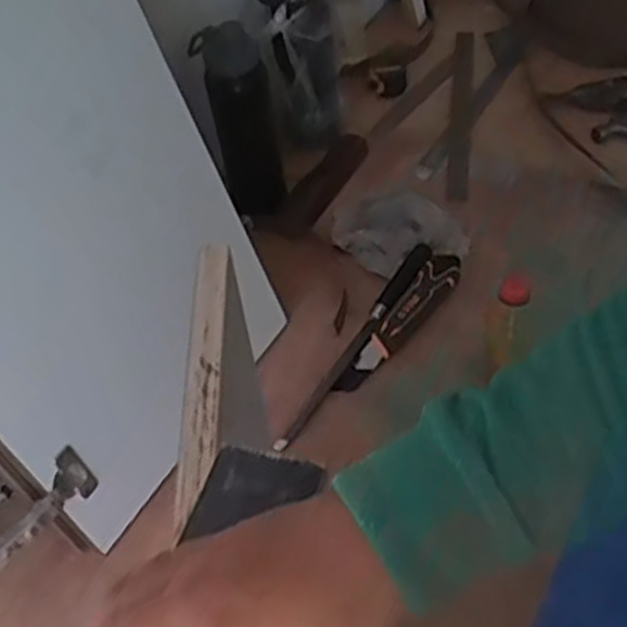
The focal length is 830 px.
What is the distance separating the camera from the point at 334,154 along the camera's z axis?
1.22m

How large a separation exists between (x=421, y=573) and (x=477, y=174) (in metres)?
0.90

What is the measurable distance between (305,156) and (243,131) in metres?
0.14

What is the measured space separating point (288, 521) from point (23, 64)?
58.0 centimetres

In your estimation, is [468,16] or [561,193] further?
[468,16]

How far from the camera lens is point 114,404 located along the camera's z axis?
0.89 m

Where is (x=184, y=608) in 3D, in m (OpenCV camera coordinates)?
(-0.051, 0.117, 0.329)

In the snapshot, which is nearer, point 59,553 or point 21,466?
point 21,466

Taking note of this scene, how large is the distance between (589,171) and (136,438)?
708 millimetres

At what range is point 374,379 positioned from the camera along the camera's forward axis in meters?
0.96

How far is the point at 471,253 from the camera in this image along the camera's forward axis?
3.478 ft

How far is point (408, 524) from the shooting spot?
1.075ft

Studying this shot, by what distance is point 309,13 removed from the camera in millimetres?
1144

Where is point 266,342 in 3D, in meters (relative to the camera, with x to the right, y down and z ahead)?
(-0.057, 0.035, 1.008)

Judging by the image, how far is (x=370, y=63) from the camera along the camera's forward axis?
1419mm

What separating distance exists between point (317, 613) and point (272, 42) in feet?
3.22

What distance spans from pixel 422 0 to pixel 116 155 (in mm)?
871

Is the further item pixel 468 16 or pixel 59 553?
pixel 468 16

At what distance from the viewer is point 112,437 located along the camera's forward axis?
0.88 m

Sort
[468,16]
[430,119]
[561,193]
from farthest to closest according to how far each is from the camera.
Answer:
[468,16] → [430,119] → [561,193]

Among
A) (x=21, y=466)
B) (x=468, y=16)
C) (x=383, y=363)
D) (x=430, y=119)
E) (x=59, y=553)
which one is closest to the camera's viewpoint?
(x=21, y=466)

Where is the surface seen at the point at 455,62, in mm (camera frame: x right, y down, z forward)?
(242, -427, 1423)

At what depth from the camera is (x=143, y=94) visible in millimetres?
814
